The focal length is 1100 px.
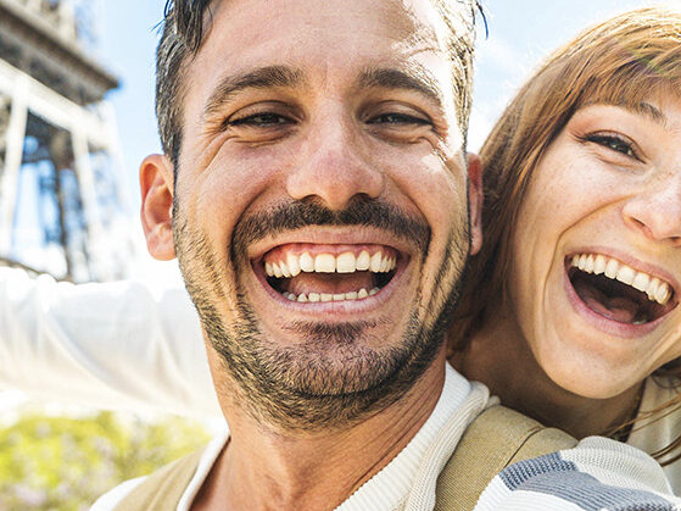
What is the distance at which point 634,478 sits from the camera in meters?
1.21

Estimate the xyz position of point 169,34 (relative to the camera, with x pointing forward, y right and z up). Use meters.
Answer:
(1.80, -0.27, 0.35)

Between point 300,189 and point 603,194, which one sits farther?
point 603,194

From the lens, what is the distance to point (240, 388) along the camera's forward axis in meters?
1.51

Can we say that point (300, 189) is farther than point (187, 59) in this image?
No

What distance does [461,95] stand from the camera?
5.14ft

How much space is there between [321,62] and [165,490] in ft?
2.48

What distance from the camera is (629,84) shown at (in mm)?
1731

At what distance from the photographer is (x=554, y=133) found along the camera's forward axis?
1.84 meters

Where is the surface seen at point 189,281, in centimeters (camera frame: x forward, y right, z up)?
(157, -21, -4)

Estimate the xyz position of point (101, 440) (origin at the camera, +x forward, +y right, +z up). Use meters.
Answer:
(20.07, -4.25, -3.32)

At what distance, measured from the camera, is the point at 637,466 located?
1251mm

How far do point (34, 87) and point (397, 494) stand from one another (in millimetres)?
28149

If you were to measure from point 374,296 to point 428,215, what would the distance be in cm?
13

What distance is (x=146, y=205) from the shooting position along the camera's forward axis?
1776mm

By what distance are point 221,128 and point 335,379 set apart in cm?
38

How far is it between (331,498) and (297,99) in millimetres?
523

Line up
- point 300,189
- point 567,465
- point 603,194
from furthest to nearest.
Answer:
point 603,194 > point 300,189 > point 567,465

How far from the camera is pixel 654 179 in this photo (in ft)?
5.40

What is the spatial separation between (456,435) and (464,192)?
0.35 metres

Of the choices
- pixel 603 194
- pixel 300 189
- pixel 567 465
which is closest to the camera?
pixel 567 465

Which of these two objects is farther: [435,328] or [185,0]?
[185,0]

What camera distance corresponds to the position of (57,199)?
1135 inches
